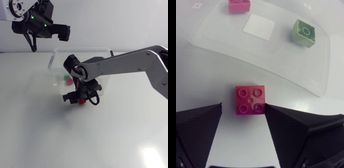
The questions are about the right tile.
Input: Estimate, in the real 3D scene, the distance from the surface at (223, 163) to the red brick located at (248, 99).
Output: about 10.3 cm
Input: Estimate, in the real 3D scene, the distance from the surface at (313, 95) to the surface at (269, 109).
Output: about 8.6 cm
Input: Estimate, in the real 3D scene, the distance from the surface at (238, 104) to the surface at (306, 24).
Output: about 14.8 cm
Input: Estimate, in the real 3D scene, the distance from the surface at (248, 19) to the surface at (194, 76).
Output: about 11.7 cm
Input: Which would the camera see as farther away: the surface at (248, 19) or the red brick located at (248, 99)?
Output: the surface at (248, 19)
